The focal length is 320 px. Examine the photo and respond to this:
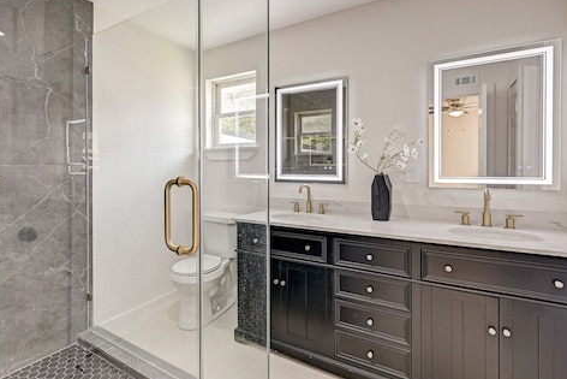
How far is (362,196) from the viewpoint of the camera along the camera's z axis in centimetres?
240

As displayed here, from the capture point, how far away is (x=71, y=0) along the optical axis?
1.85m

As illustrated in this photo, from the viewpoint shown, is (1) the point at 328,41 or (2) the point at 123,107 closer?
(2) the point at 123,107

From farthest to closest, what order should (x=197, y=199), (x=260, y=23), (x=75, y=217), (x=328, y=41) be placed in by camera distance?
(x=328, y=41)
(x=75, y=217)
(x=260, y=23)
(x=197, y=199)

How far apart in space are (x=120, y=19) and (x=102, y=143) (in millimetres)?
895

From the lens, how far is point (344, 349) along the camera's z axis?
75.5 inches

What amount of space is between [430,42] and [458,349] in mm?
1772

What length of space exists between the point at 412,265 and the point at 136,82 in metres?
1.96

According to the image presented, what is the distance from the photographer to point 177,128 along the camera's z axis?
1.76 metres

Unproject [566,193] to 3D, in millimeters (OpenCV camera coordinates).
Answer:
(1500, 10, 1932)

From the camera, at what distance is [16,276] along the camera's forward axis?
64.6 inches

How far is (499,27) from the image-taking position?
6.51 feet

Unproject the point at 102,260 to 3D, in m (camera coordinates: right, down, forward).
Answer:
(-1.22, 0.47, 2.05)

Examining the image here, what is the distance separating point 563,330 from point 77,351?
8.02ft

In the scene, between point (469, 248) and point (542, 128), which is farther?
point (542, 128)

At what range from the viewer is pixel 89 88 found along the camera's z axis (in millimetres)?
1945

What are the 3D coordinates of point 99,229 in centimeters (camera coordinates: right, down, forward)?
(-124, 26, 203)

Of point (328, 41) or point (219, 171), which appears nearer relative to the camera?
point (219, 171)

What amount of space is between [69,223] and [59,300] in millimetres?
468

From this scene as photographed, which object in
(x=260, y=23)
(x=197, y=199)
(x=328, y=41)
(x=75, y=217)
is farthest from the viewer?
(x=328, y=41)

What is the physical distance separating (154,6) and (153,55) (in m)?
0.36

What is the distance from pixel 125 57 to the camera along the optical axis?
6.53ft

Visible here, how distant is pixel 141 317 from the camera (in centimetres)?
204
